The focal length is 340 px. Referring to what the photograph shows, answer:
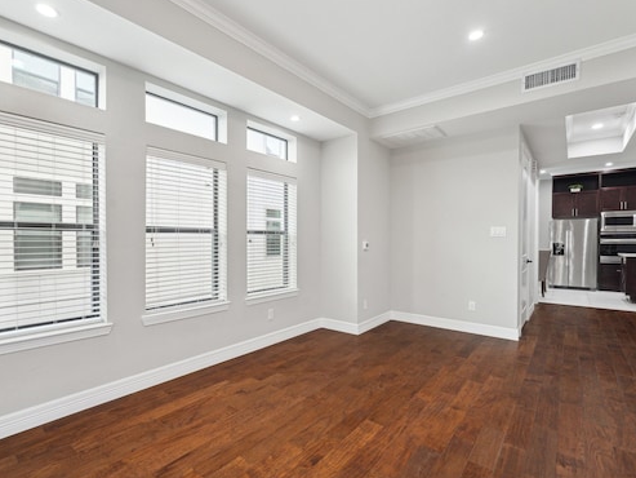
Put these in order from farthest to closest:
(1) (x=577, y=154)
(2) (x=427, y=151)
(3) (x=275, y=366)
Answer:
(1) (x=577, y=154), (2) (x=427, y=151), (3) (x=275, y=366)

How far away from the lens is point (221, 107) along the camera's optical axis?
3.49 meters

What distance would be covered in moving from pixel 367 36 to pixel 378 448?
3.22 metres

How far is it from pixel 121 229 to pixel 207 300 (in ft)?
3.71

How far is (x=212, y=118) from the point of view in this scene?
11.7 feet

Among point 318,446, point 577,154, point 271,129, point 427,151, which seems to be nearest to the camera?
point 318,446

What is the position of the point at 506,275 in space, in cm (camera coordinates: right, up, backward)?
(234, -47, -458)

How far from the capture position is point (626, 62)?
3.32m

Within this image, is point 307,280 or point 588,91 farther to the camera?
point 307,280

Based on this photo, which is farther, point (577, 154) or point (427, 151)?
point (577, 154)

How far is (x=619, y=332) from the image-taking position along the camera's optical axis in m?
4.99

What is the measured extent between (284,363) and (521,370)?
2309 millimetres

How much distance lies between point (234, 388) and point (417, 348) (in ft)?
7.33

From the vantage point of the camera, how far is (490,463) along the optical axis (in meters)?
2.00

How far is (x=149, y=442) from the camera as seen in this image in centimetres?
202

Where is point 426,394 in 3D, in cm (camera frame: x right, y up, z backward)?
(87, -128, -288)

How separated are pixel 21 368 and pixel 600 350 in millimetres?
5559

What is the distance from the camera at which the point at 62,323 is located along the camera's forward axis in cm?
231

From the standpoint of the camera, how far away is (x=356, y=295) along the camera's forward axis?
15.1 feet

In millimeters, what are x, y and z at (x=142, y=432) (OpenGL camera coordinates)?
(-1169, -1277, -2131)

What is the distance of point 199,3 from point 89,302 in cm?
241

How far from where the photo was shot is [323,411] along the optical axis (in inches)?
99.4

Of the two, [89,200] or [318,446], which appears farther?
[89,200]
